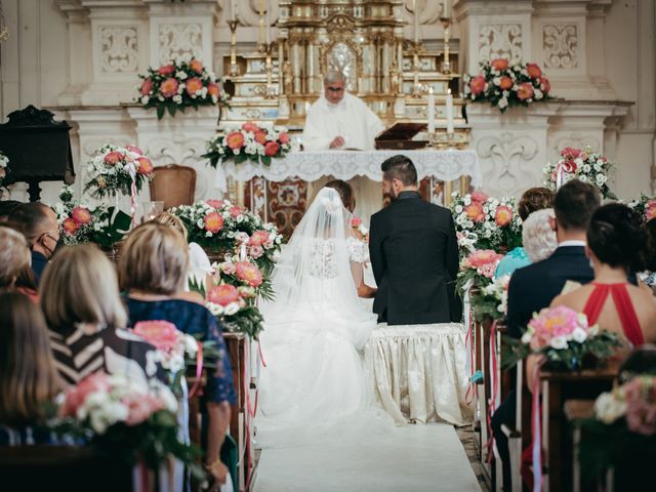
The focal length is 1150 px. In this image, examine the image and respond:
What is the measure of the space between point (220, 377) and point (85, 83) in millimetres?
9598

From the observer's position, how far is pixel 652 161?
13602mm

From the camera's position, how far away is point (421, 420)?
739 cm

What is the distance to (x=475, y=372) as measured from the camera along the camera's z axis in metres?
6.84

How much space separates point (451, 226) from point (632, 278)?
8.87 ft

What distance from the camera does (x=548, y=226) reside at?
18.1ft

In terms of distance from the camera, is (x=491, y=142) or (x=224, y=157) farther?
(x=491, y=142)

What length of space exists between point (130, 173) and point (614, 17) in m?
7.43

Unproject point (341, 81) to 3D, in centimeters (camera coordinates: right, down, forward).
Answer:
(14, -166, 1154)

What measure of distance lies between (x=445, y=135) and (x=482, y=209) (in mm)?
2888

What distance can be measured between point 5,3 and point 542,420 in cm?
1084

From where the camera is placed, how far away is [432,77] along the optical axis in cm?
1318

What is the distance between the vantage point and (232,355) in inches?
214

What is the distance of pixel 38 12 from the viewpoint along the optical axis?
13.6 m

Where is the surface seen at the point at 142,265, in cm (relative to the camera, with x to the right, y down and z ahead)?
(-73, 8, 453)

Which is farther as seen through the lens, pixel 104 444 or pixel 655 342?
pixel 655 342

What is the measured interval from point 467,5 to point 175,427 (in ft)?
34.3

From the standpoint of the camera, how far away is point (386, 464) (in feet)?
20.8

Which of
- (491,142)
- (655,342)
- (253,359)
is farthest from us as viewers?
(491,142)

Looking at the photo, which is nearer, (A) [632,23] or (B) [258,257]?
(B) [258,257]

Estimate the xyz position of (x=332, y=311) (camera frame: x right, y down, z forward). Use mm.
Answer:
(31, 440, 7746)

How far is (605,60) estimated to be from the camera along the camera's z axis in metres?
13.8

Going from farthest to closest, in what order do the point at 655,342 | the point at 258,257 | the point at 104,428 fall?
the point at 258,257
the point at 655,342
the point at 104,428
